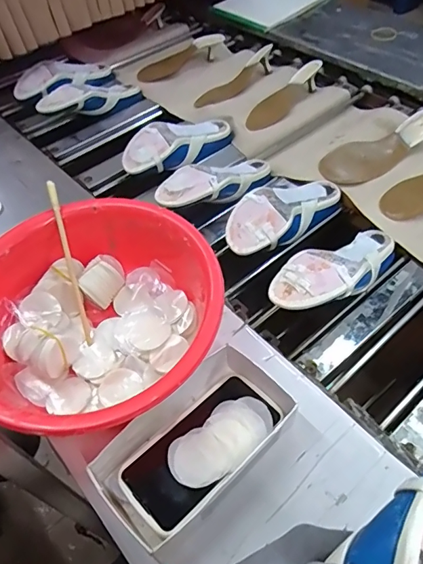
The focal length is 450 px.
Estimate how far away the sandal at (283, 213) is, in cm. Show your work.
Edges: (225, 229), (340, 197)
Actual size ≈ 18.3 cm
Size in the image = √((340 − 225)² + (229 − 197)²) = 119 px
Distance from the camera = focal length × actual size ÷ size in the image = 450 × 18.3 ÷ 119 = 69.2 cm
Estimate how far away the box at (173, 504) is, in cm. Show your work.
Edges: (270, 376), (127, 526)
Actual size ≈ 20.9 cm
Size in the image = √((270 − 127)² + (526 − 376)²) = 207 px
Distance from the camera = focal length × actual size ÷ size in the image = 450 × 20.9 ÷ 207 = 45.4 cm
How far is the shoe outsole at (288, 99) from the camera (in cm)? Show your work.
Edges: (246, 127), (322, 62)
Actual size ≈ 21.1 cm
Size in the image = √((322 − 246)² + (127 − 62)²) = 100 px
Distance from the camera = focal length × actual size ÷ size in the image = 450 × 21.1 ÷ 100 = 95.0 cm
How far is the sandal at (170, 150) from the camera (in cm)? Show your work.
Edges: (124, 150), (232, 138)
Actual size ≈ 19.9 cm
Size in the image = √((232 − 124)² + (150 − 138)²) = 109 px
Distance from the camera = focal length × actual size ÷ size in the image = 450 × 19.9 ÷ 109 = 82.2 cm
